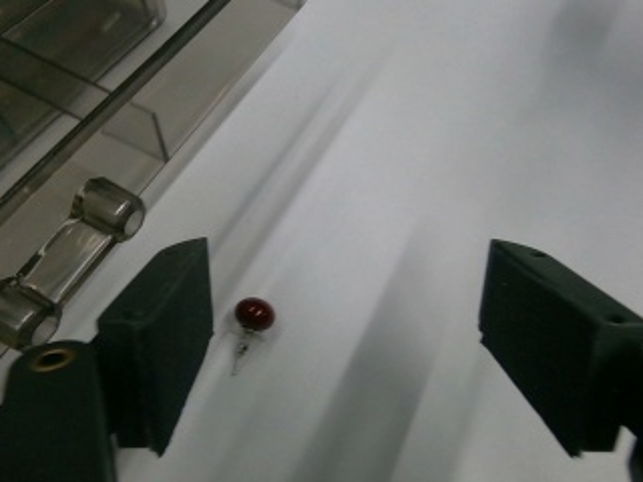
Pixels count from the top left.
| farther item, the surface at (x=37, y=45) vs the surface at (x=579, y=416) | surface at (x=37, y=45) |
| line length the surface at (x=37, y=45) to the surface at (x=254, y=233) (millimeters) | 89 |
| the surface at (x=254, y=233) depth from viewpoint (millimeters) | 143 |
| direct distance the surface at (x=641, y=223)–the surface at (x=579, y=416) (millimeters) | 124 |
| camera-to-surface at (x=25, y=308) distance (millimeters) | 73 |
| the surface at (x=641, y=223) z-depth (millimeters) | 158 |
